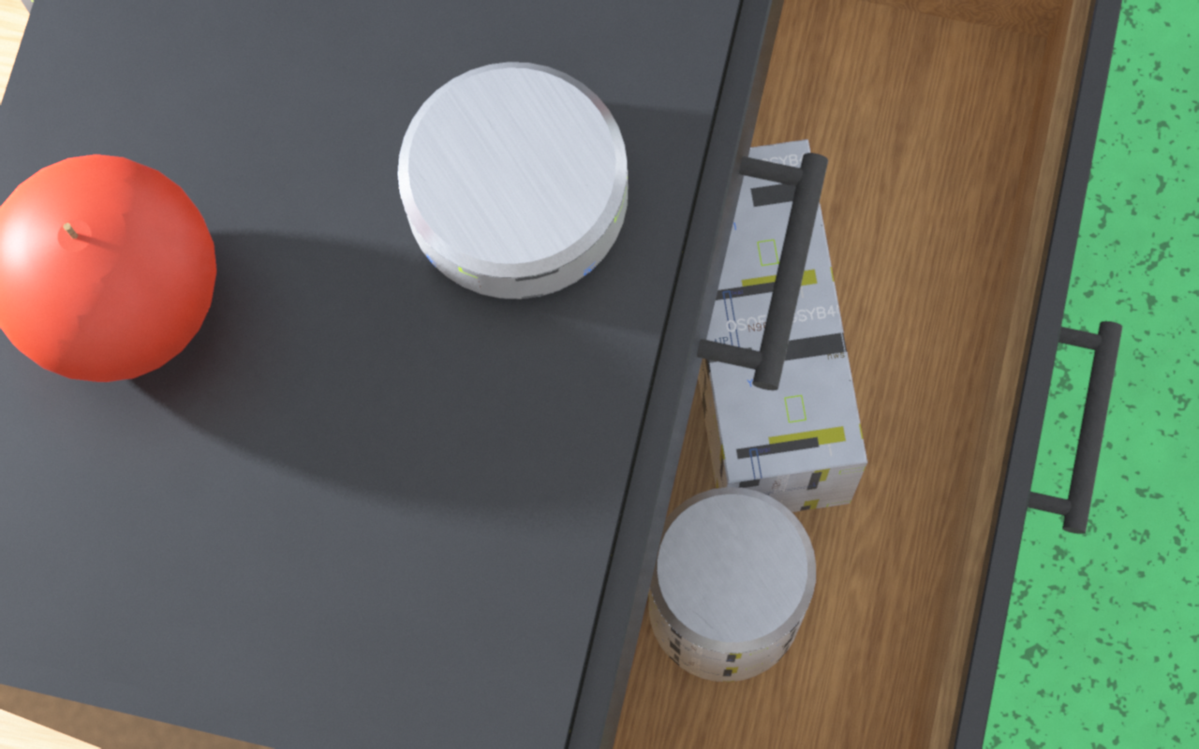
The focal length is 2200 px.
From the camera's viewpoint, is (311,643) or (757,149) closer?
(311,643)

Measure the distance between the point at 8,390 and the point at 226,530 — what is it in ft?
0.330

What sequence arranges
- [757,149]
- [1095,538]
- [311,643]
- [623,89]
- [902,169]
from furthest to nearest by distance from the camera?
[1095,538]
[902,169]
[757,149]
[623,89]
[311,643]

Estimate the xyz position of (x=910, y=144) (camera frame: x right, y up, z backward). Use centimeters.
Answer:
(16.0, 11.8, -113.3)

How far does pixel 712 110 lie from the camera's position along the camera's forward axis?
855mm

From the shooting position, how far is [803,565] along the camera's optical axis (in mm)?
967

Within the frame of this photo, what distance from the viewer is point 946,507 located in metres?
1.084

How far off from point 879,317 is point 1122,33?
3.427 feet

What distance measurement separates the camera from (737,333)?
1.013 m

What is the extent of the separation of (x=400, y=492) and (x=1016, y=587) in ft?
3.916

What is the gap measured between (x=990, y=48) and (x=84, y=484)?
1.814 ft

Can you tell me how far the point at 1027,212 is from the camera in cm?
104.5

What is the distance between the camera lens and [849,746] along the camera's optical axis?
105.5cm

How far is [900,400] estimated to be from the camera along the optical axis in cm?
109.8

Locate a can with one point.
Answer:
(514, 180)

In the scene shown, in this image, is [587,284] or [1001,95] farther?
[1001,95]

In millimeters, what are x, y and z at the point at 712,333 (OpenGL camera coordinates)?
(52, 19, -1013)

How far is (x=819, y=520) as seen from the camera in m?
1.084
